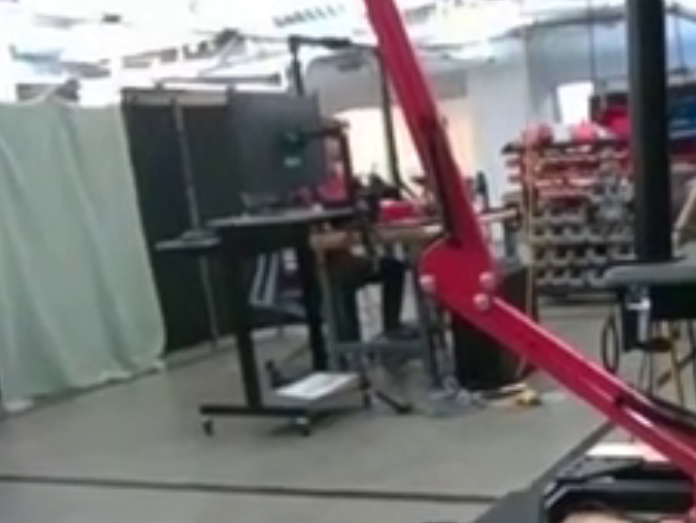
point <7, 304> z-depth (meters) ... 5.360
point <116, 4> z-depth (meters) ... 5.924
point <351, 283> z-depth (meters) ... 5.212
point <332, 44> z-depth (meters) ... 5.742
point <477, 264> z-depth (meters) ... 0.659
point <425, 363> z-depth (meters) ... 5.205
